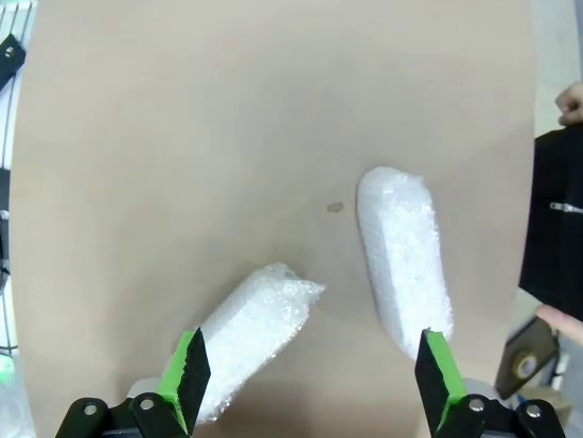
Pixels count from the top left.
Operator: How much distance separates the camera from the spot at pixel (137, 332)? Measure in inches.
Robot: The camera is 14.6 inches from the spot at pixel (137, 332).
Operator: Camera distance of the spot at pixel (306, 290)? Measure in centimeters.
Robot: The depth is 31.3 centimeters.
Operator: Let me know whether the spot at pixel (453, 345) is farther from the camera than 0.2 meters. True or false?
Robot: True.
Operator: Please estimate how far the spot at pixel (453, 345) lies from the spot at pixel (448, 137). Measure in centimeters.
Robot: My estimate is 23.7 centimeters.
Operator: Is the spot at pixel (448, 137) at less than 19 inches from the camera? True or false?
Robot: True.
